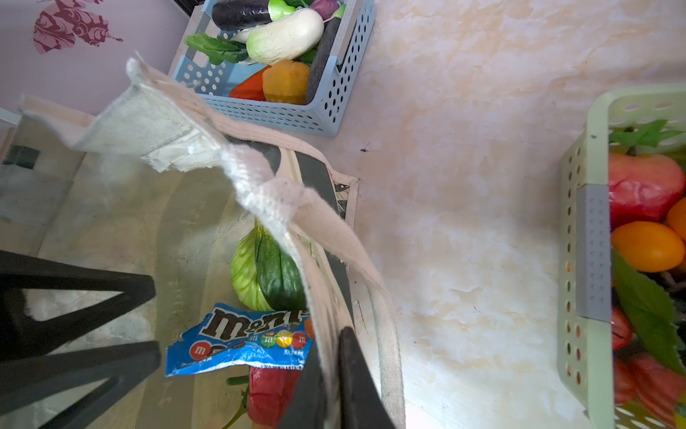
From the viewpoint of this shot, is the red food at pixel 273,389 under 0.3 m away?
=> yes
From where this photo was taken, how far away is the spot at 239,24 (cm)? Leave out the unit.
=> 39.3
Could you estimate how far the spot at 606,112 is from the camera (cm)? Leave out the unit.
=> 16.3
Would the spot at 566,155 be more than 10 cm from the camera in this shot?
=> yes
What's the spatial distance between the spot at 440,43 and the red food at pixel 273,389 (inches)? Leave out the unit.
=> 15.7
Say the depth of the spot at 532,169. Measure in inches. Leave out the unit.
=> 9.5
